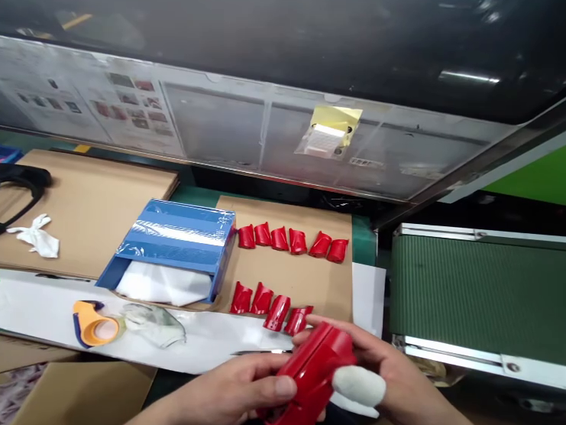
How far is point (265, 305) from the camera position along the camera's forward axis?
0.644 m

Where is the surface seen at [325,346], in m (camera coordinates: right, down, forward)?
(0.038, 0.160, 0.212)

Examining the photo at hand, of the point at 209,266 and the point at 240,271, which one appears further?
the point at 240,271

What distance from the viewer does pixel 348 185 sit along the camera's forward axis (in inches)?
27.78

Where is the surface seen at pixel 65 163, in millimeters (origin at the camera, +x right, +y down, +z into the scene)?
(-722, -216, 753)

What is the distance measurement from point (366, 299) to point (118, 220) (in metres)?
0.803

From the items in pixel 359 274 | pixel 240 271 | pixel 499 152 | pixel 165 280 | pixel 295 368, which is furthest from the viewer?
pixel 359 274

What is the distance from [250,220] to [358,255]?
0.393 meters

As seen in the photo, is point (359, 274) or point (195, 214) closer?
point (195, 214)

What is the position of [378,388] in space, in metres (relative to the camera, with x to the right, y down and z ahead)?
(0.078, 0.190, 0.192)

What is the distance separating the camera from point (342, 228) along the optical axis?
2.810 feet

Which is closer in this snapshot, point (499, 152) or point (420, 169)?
point (499, 152)

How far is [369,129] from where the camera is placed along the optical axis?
527 mm

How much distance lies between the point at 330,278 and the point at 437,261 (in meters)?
0.281

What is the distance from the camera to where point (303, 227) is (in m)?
0.820

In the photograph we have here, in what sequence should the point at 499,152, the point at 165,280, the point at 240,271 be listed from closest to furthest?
the point at 499,152 < the point at 165,280 < the point at 240,271

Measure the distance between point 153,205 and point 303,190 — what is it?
106.2 cm

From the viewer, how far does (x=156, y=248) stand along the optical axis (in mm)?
545

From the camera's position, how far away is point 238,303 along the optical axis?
63.3 centimetres

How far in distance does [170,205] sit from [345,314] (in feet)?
2.065

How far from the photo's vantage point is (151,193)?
2.366 feet

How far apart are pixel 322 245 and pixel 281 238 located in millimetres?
129

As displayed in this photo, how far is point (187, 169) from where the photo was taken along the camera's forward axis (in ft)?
4.122
